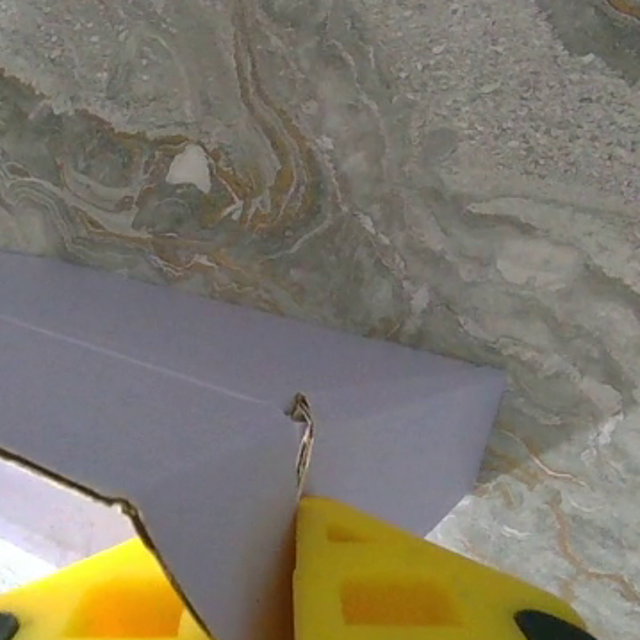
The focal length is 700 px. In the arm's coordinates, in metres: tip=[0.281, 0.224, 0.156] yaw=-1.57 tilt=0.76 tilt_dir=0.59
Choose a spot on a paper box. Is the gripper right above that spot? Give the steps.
Paper box: at (168, 409)
Spot straight below the gripper: (455, 462)
Offset right in the image ≈ -0.013 m
Offset up in the image ≈ 0.017 m
Image right, in the arm's axes = (cos(yaw), sin(yaw)) = (cos(-1.57), sin(-1.57)) = (0.001, -1.000)
Image up, in the arm's axes = (-sin(yaw), cos(yaw)) = (1.000, 0.001)
Move = offset right × image right + offset up × image up = -0.013 × (0.001, -1.000) + 0.017 × (1.000, 0.001) = (0.017, 0.013) m
New position = tip + move = (0.281, 0.224) + (0.017, 0.013) = (0.298, 0.237) m
Distance to move = √(0.017² + 0.013²) = 0.021 m
Lined up (within 0.02 m)? 0.021 ≥ 0.02, so no
